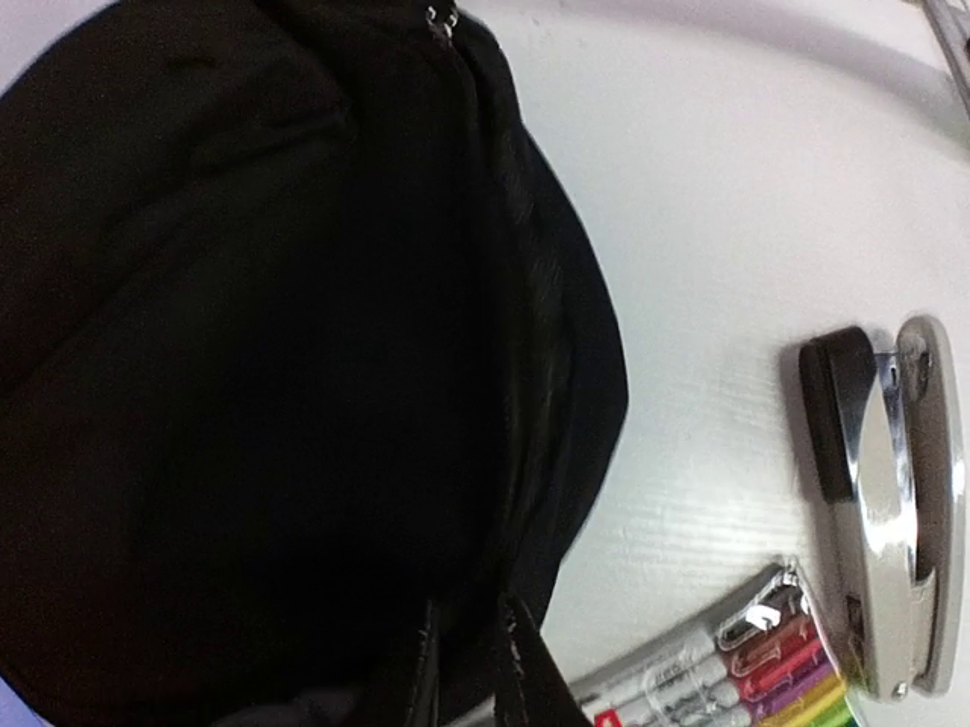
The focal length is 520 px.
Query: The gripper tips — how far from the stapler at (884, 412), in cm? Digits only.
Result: 16.3
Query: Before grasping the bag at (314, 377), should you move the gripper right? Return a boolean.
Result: false
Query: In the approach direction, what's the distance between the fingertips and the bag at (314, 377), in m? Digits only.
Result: 0.101
